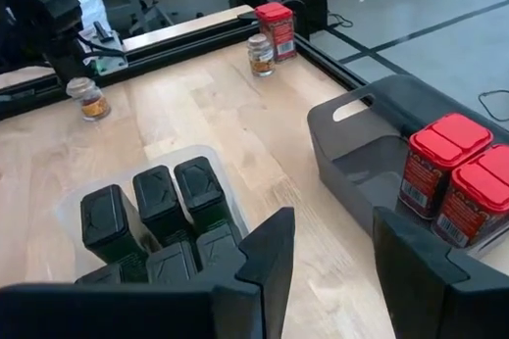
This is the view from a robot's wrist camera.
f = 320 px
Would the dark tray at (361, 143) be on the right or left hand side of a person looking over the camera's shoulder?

right

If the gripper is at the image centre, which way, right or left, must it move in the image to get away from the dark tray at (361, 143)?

left

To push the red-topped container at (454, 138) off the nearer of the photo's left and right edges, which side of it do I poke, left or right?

left

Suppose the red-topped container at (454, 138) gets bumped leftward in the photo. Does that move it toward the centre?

yes

